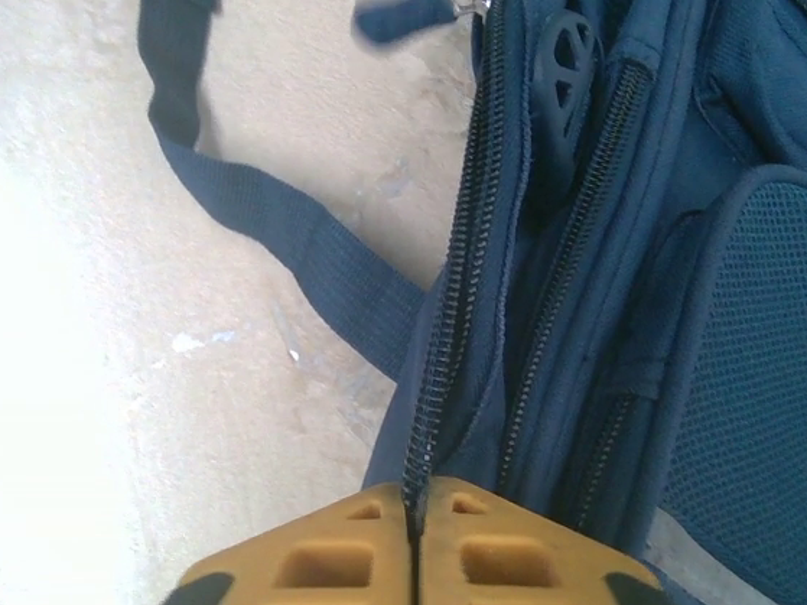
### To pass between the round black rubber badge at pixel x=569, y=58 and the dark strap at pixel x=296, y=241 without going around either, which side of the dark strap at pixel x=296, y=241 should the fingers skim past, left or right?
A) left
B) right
B

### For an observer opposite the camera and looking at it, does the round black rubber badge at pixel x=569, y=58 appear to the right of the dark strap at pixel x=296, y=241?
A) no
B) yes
A

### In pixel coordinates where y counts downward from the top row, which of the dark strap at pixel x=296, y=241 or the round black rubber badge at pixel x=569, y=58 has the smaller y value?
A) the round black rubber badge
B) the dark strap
A

